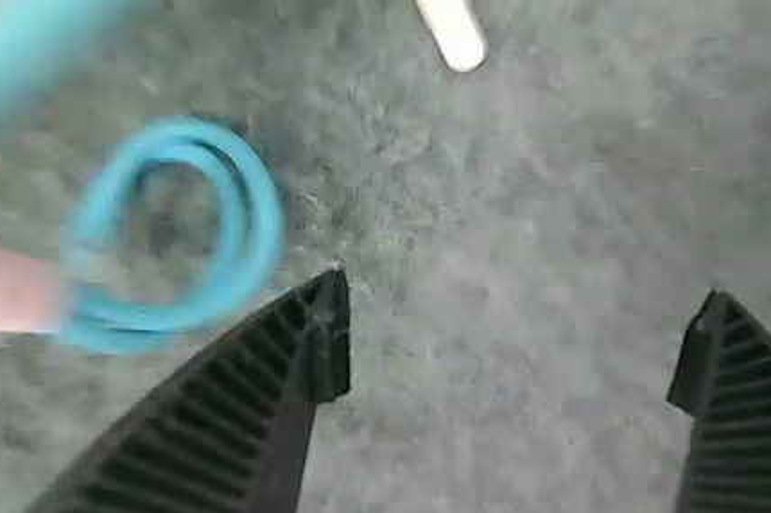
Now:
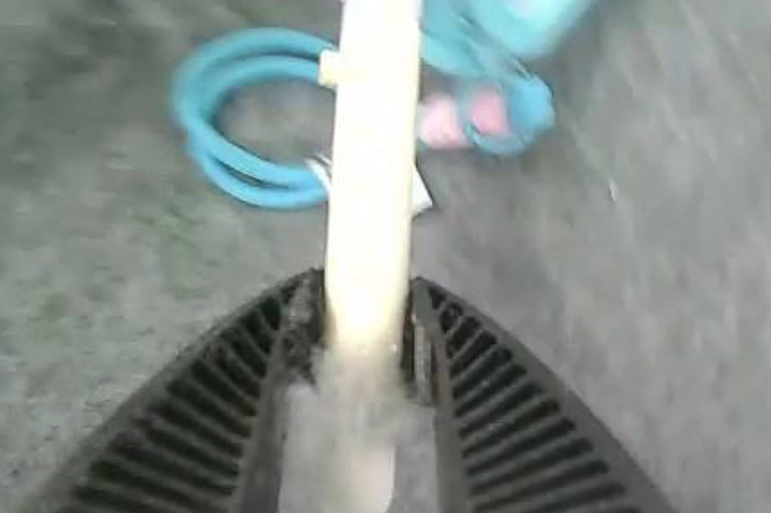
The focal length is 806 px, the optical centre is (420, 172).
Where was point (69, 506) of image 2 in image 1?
on the gripper
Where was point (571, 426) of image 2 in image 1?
on the gripper
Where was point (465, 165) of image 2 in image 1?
hidden
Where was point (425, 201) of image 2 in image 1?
hidden
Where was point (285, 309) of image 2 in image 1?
on the gripper
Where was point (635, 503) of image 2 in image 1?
on the gripper
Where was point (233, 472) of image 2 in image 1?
on the gripper
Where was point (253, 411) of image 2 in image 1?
on the gripper
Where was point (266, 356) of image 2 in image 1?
on the gripper
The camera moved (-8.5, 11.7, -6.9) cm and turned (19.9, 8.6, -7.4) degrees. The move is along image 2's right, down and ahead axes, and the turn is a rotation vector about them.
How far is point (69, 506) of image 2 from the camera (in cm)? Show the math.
Same point in image 1: it moves with the camera, so can't triangulate
Depth by eye ≈ 8.1 cm
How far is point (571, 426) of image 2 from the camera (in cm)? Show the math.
Same point in image 1: it moves with the camera, so can't triangulate
Depth by eye ≈ 9.9 cm
